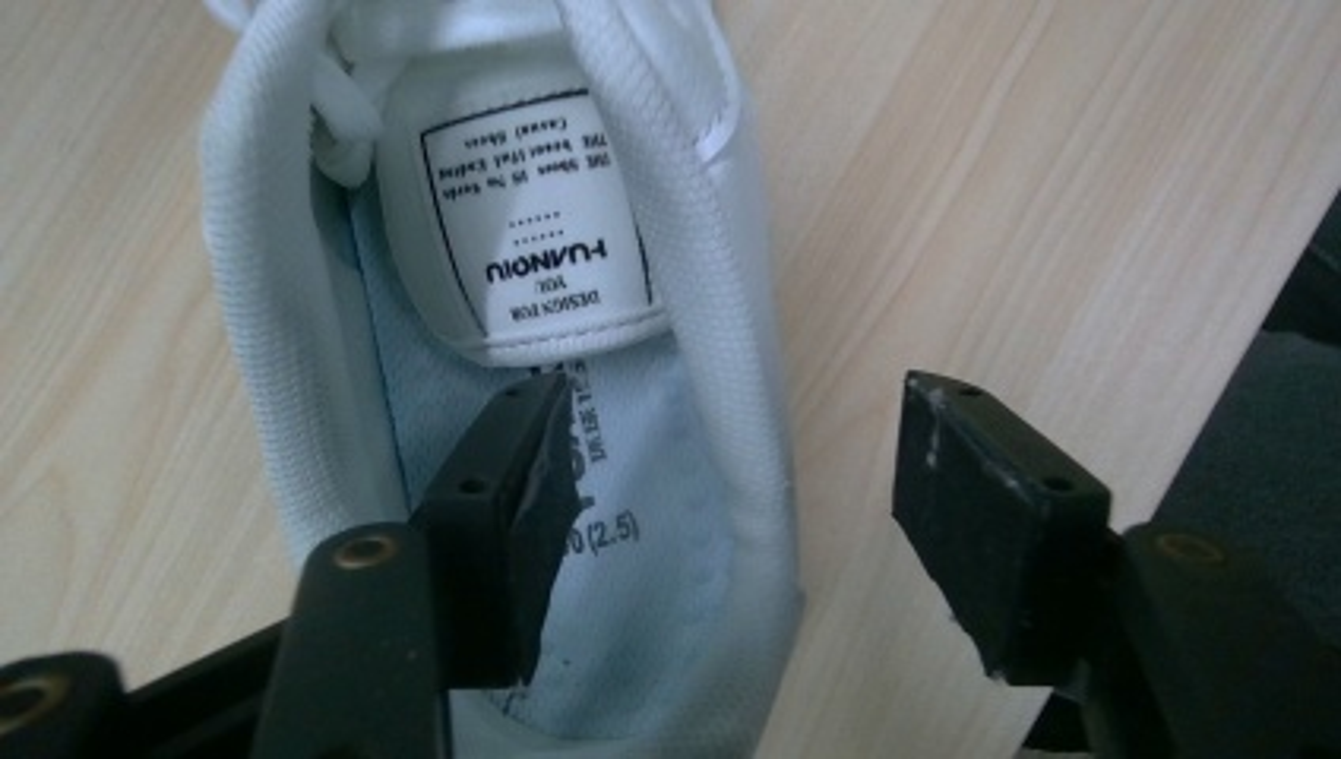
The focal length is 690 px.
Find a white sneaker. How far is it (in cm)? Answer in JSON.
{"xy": [510, 254], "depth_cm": 12.0}
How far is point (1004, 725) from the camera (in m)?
0.173
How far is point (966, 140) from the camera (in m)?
0.177
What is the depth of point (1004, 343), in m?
0.175
